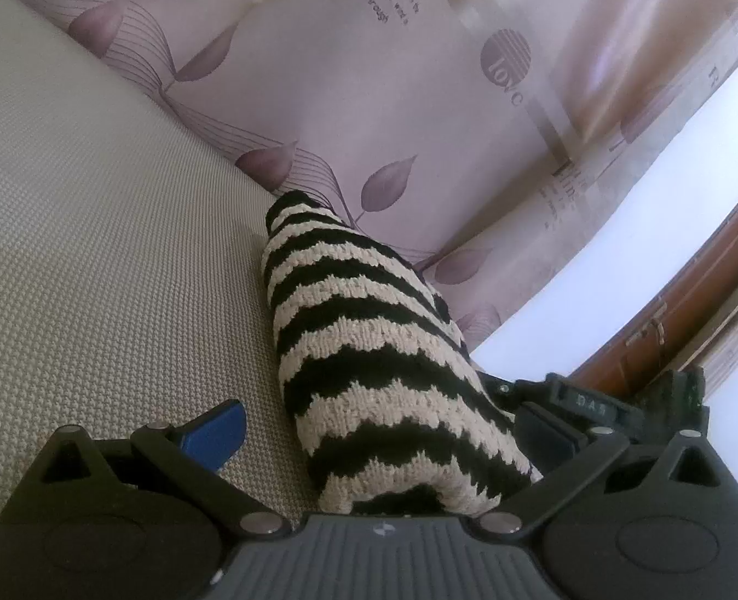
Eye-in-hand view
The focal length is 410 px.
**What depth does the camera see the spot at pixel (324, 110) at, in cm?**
39

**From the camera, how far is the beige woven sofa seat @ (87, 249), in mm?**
150

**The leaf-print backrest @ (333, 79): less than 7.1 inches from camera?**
no

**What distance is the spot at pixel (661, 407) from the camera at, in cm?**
20

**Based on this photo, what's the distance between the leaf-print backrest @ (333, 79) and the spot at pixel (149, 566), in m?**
0.42

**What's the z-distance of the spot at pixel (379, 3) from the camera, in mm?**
307

